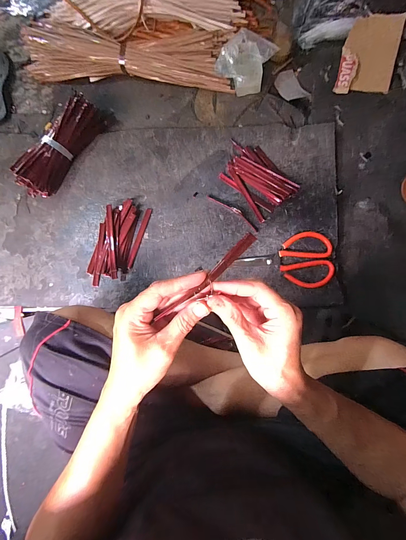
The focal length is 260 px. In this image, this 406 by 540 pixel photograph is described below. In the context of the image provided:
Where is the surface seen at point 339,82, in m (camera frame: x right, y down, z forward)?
(0.320, -0.440, 0.608)

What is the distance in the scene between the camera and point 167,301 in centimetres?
27.5

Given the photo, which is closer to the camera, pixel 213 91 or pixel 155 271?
pixel 155 271

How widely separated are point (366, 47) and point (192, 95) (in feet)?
1.33

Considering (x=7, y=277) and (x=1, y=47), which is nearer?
(x=7, y=277)

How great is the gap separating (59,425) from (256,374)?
320mm

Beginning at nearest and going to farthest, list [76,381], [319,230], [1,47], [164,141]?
[76,381] < [319,230] < [164,141] < [1,47]

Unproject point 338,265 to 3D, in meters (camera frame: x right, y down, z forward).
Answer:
(0.293, -0.010, 0.562)

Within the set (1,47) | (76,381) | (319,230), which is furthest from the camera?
(1,47)

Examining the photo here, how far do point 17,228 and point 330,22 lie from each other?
880 mm

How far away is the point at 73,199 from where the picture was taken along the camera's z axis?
2.058 feet

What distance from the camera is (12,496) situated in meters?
0.53

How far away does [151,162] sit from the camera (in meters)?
0.61

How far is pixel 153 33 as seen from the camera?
2.149 ft

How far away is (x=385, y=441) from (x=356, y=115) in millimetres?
649

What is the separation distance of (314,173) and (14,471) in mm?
898

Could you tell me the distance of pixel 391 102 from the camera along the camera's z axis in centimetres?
59.2

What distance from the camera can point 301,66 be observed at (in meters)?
0.66

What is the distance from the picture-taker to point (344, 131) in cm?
59.9

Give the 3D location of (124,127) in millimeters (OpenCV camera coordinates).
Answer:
(-192, -349, 635)

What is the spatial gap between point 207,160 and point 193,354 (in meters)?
0.43

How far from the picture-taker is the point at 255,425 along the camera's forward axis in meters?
0.42
